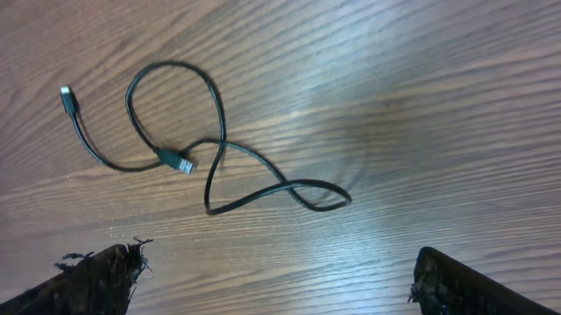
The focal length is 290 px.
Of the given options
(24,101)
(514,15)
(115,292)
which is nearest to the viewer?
(115,292)

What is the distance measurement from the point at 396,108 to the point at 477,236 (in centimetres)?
13.7

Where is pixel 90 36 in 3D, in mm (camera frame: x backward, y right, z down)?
(-303, -202, -129)

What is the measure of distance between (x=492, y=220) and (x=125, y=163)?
1.254 ft

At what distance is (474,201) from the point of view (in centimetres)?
24.5

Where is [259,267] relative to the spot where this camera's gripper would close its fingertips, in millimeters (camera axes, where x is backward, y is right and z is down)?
(-232, -21, 93)

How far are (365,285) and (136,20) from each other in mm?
359

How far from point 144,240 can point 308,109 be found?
0.271 meters

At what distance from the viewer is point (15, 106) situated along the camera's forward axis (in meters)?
0.362

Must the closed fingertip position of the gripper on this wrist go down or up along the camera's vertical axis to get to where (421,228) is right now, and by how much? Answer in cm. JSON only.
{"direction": "down", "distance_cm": 3.3}

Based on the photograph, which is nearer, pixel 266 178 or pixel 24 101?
pixel 266 178

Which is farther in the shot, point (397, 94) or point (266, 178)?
point (266, 178)

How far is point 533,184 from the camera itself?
22.9cm

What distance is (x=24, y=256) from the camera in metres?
0.447

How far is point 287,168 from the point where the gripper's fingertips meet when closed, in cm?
19.0

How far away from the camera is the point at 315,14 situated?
238mm

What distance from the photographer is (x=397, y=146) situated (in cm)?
24.9

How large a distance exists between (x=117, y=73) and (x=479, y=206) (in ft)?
1.242

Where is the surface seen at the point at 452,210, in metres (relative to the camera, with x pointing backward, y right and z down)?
(-0.252, 0.155, 0.049)

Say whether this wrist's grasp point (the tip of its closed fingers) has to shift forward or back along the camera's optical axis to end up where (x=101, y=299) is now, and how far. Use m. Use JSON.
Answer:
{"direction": "back", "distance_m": 0.017}

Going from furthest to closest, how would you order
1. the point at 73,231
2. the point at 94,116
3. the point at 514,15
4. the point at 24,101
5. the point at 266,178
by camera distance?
the point at 73,231 → the point at 24,101 → the point at 94,116 → the point at 266,178 → the point at 514,15

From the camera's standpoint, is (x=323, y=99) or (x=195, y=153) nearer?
(x=323, y=99)

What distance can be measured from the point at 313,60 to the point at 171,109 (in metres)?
0.157

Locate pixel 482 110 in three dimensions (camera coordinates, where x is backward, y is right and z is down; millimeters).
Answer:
(-224, 162, -36)

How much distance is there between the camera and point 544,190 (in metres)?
0.228

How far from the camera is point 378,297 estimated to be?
0.296 metres

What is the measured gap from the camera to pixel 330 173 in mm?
273
